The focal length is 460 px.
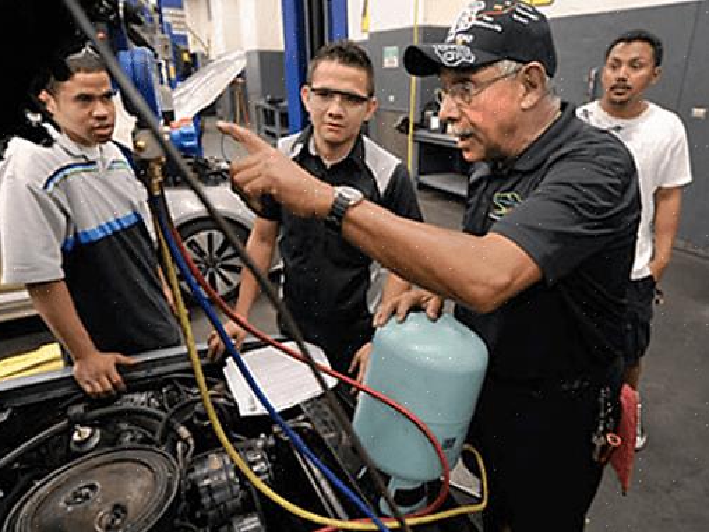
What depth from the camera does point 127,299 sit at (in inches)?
56.3

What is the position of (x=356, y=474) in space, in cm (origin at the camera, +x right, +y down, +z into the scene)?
(0, 37, 82)

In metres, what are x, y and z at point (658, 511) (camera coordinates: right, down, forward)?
(1.13, 0.92, 1.75)

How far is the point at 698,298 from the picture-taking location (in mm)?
3296

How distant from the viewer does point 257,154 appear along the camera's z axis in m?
0.78

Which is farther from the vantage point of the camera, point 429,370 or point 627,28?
point 627,28

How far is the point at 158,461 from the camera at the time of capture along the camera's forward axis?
28.6 inches

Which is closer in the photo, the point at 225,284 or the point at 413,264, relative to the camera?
the point at 413,264

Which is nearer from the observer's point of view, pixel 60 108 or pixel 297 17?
pixel 60 108

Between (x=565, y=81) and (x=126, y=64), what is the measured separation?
4.70m

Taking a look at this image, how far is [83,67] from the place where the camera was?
130 cm

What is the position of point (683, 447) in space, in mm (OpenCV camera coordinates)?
(1438, 794, 2057)

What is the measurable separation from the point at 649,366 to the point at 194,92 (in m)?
3.05

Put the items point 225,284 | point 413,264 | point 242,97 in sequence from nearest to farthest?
point 413,264 → point 225,284 → point 242,97

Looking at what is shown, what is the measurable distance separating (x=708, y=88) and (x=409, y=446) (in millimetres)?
4208

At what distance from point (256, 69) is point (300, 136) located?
9.69m

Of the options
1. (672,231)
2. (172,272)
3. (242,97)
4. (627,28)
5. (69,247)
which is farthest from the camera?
(242,97)

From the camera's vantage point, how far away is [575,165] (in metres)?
0.91

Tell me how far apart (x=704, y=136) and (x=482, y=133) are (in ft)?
12.4

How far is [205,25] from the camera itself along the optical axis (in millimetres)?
14567

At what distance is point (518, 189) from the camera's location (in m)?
1.02

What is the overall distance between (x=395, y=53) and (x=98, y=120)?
17.8 feet

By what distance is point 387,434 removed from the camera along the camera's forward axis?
0.84 meters
